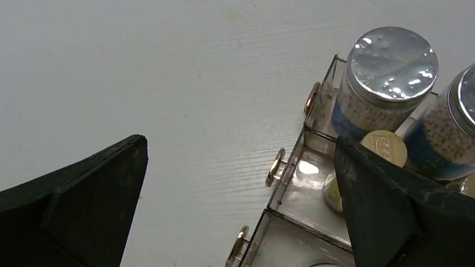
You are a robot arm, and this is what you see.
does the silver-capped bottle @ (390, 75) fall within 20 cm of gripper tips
yes
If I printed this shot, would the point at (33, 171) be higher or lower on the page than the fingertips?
lower
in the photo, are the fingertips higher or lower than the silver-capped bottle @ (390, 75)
lower
